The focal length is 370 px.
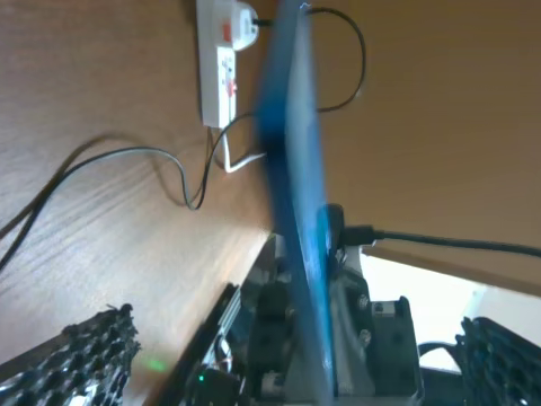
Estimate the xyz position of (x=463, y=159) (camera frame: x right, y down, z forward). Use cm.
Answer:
(42.6, -9.6, 76.9)

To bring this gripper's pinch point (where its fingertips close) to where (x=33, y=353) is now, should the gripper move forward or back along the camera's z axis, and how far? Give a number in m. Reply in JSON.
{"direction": "back", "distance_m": 0.022}

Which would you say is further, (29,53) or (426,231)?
(426,231)

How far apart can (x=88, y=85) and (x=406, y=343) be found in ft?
0.971

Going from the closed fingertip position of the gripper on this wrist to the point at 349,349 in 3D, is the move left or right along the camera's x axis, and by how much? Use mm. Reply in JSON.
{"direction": "right", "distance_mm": 30}

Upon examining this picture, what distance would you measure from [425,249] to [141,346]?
0.732 meters

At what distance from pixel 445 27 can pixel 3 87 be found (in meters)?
0.710

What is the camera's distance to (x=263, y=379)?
212 mm

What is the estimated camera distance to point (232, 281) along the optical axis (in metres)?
0.734

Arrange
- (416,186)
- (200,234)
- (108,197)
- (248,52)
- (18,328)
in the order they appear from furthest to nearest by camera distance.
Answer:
(416,186), (248,52), (200,234), (108,197), (18,328)

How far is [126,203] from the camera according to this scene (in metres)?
0.372

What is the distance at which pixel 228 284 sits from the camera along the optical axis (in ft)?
2.319

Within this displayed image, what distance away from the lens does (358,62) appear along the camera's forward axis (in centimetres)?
76.4

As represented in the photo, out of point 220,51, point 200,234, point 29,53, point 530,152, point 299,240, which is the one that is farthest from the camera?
point 530,152

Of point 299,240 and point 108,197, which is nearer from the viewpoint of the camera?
point 299,240

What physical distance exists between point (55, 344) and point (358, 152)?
82.9 cm

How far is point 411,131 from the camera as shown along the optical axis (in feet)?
2.563

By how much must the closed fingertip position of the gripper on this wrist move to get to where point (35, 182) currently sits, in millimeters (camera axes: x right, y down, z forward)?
(-172, -49, 176)

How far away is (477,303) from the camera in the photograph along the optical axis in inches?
109.85

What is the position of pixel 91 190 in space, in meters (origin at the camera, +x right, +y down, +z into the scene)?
(-0.151, -0.011, 0.324)

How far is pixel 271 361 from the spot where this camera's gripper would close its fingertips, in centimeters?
13.7

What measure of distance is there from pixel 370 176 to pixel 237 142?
0.391 metres

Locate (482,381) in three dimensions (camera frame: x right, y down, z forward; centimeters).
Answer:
(5.4, 4.6, 8.8)

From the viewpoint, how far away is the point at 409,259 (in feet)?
3.122

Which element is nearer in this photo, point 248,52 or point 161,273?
point 161,273

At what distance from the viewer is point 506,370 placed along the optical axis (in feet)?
0.254

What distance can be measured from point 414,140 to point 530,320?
2.797 meters
